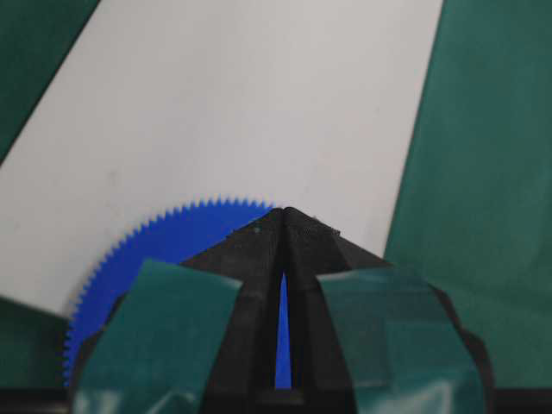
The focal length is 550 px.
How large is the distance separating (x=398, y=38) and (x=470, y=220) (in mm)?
118

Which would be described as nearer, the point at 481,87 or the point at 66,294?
the point at 66,294

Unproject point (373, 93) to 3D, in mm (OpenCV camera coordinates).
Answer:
(62, -63, 317)

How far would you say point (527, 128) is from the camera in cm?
34.0

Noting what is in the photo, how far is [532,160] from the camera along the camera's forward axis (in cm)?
33.5

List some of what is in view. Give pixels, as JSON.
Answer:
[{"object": "large gear", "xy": [165, 242]}]

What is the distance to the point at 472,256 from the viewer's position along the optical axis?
0.313m

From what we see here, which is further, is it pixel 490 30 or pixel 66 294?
pixel 490 30

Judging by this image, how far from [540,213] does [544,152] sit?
0.127 feet

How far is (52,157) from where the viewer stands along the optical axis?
0.919 feet

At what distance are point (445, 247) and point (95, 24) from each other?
9.45 inches

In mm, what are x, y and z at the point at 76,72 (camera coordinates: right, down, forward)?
(-105, -73, 303)

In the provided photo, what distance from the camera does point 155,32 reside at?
0.315m

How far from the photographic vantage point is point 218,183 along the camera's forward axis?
283 millimetres

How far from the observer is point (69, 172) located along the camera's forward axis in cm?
27.7

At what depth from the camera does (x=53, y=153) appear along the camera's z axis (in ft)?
0.922

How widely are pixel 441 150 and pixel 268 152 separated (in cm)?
10.8
